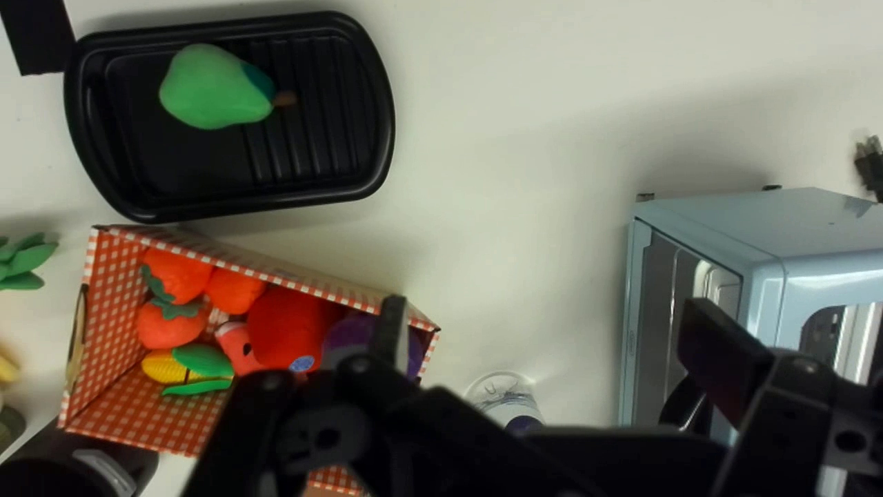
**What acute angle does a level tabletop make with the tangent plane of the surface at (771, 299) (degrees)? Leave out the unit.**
8

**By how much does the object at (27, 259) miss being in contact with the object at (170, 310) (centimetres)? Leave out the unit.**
9.0

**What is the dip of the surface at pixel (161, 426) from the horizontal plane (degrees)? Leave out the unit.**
79

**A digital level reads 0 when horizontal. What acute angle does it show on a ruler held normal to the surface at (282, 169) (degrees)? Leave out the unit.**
89

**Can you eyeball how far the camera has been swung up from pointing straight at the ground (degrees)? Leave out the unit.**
19

